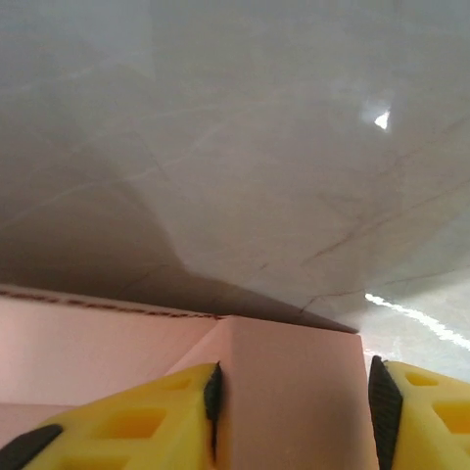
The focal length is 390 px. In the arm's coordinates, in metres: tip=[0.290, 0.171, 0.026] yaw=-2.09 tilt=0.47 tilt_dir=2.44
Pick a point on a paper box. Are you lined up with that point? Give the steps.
Paper box: pixel (288, 367)
Where the gripper would land: (299, 381)
Offset right in the picture ≈ -0.002 m
Offset up in the picture ≈ 0.006 m
Picture right, in the arm's axes = (cos(yaw), sin(yaw)) = (cos(-2.09), sin(-2.09)) = (-0.496, -0.868)
Picture up, in the arm's axes = (-sin(yaw), cos(yaw)) = (0.868, -0.496)
Move = offset right × picture right + offset up × picture up = -0.002 × (-0.496, -0.868) + 0.006 × (0.868, -0.496) = (0.006, -0.001) m
Target = tip + move = (0.290, 0.171) + (0.006, -0.001) = (0.296, 0.170) m
Length of the move = √(0.006² + (-0.001)²) = 0.006 m
Lined up (within 0.02 m)? 0.006 < 0.02, so yes
